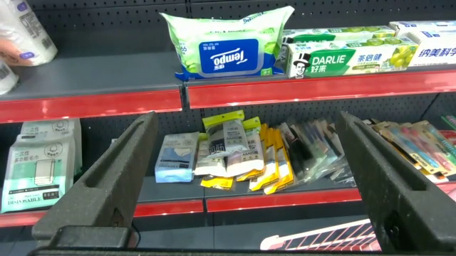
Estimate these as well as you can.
Panning which way, left or right, would be a mistake if you want the white plastic-wrapped tissue pack at (x=27, y=47) centred in the shot?
Right.
If the robot visits the white plastic-wrapped tissue pack at (x=27, y=47) first and then the green wipes pack at (x=225, y=48), which way does it travel between them, right or left?
Right.
If the blue-label wipes pack at (x=178, y=151) were perfectly sharp in this shot, would any blur on the green wipes pack at (x=225, y=48) come from it being behind the focus or in front of the focus?
In front of the focus.
